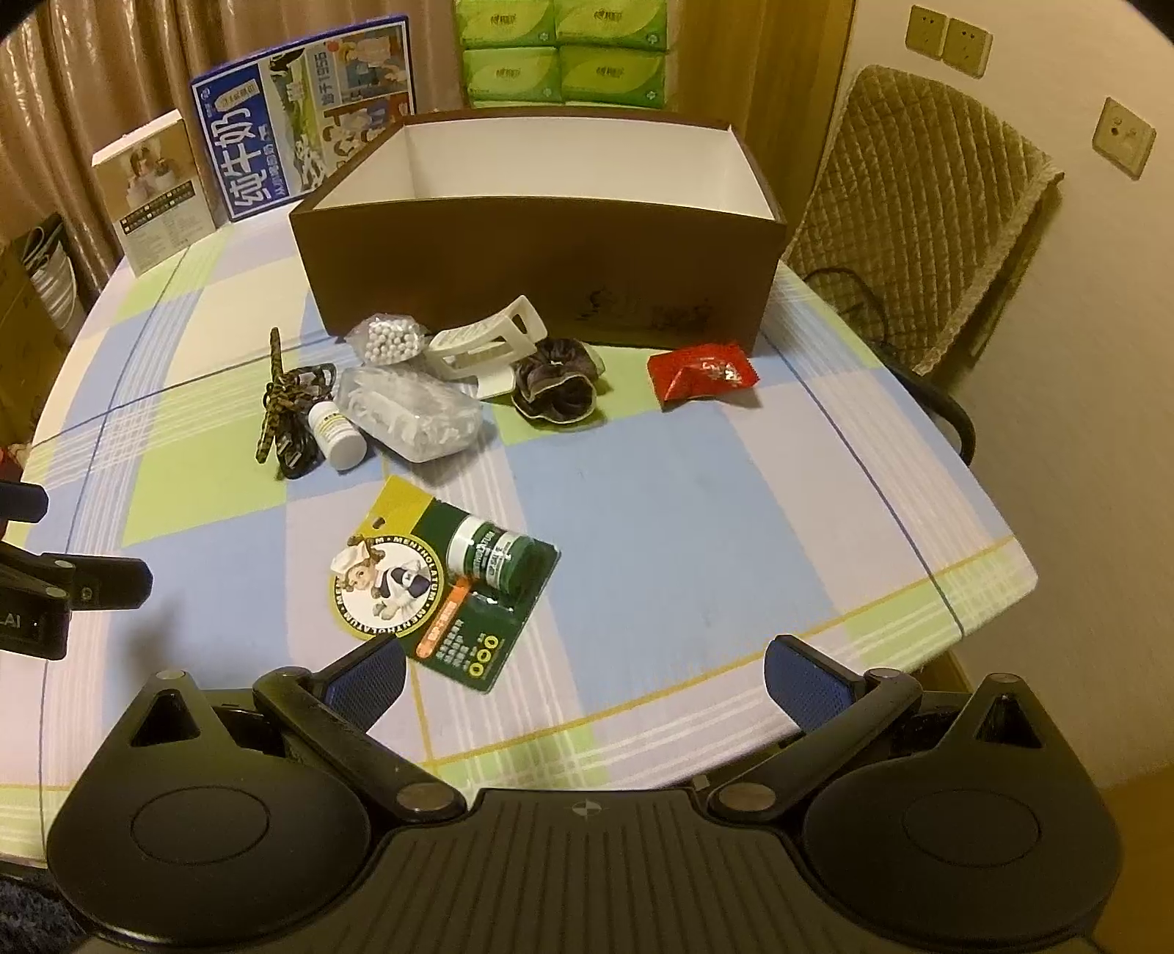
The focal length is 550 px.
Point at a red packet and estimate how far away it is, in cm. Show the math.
Location: (703, 369)
Edge pixels: (652, 381), (748, 361)
Span in the image = sqrt((748 - 652)**2 + (381 - 361)**2) = 98 px
Physical span ~ 6.7 cm
Depth = focal length * physical span / span in the image = 550 * 6.7 / 98 = 37.6 cm
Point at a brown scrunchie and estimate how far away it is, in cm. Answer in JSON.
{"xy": [556, 379], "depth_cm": 32.0}
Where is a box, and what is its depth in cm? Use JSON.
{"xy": [637, 227], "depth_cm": 31.1}
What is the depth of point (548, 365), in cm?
32.4
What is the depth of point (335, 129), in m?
0.517
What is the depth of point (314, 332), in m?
0.414
